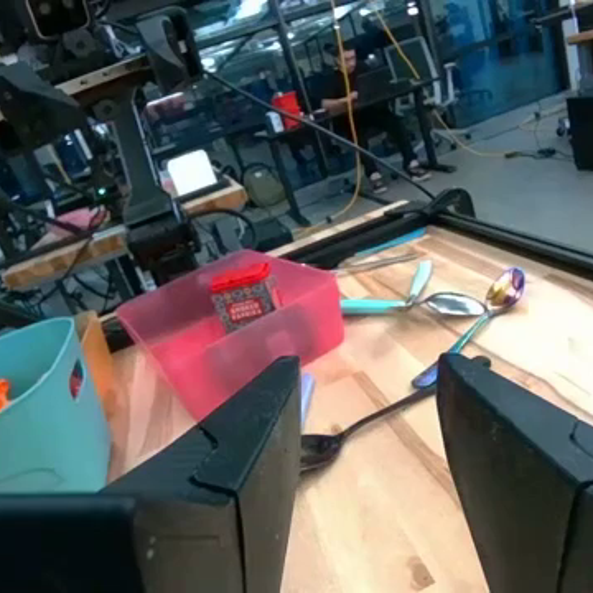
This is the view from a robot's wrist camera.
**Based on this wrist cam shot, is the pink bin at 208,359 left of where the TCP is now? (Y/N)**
Y.

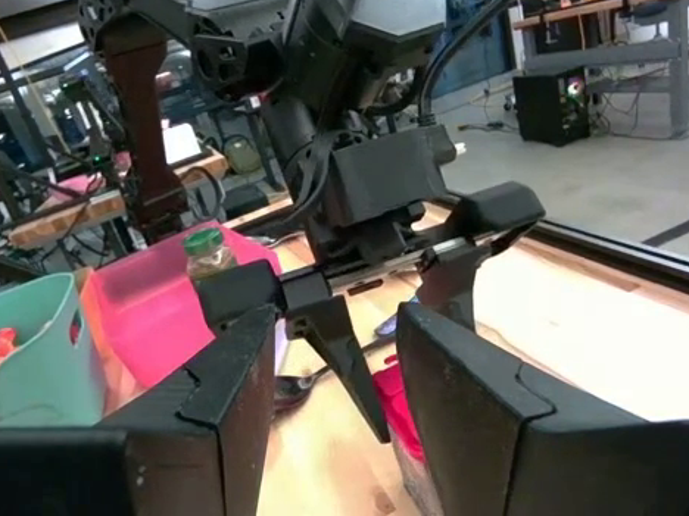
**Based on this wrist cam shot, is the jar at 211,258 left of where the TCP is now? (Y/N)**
Y.

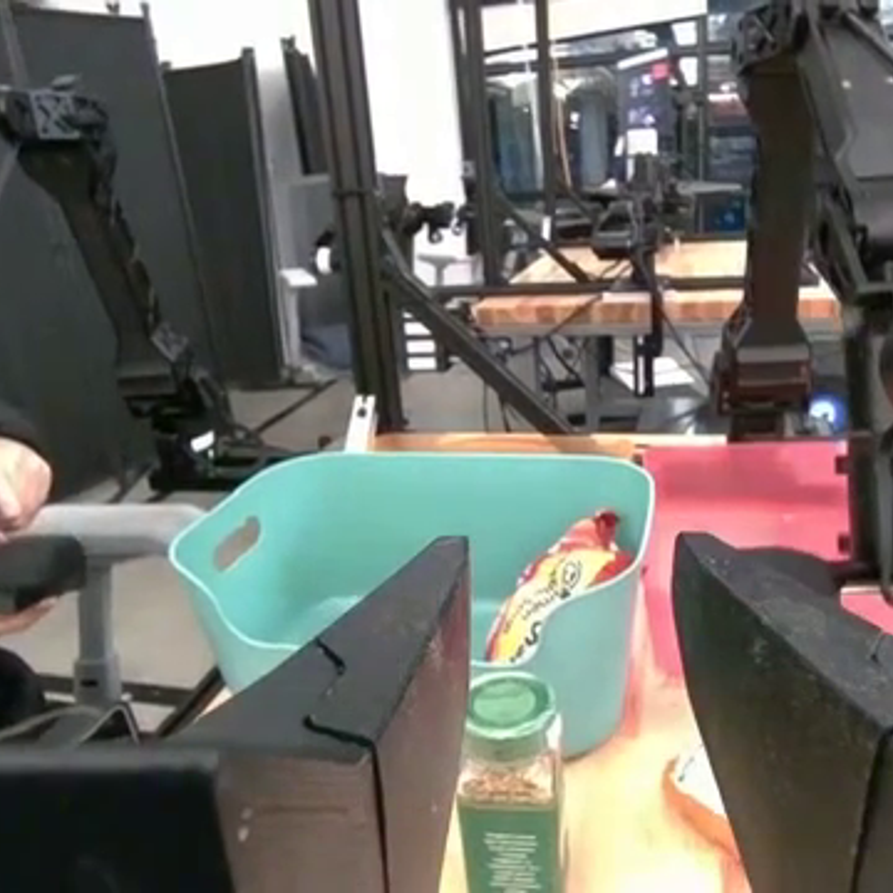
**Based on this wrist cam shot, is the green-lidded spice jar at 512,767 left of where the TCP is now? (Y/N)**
Y.

